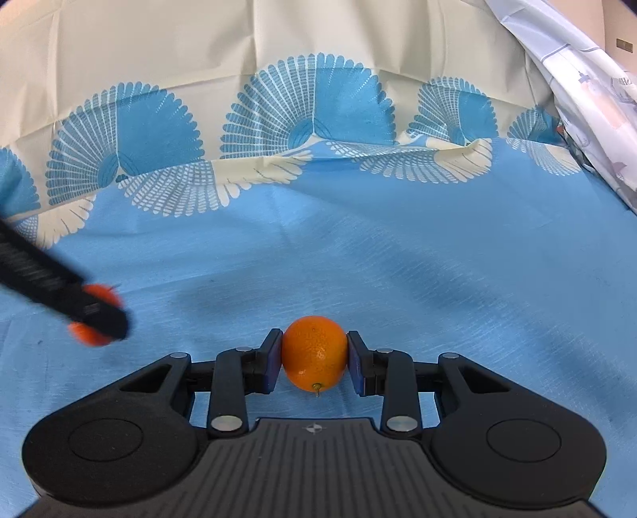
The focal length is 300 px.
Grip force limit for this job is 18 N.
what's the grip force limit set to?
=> 18 N
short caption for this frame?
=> Gripper with orange fruit over blue cloth
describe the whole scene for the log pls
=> A black two-jaw gripper at the bottom of the frame has a small orange fruit between its fingertips, over a blue cloth. At the left, a blurry black arm or gripper finger overlaps a second, redder-orange round object. The far part of the cloth is cream with blue and white fan-shaped patterns.
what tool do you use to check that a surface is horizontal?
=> A spirit level
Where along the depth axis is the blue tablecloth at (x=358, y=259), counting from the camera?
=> Approx. 21.9 cm
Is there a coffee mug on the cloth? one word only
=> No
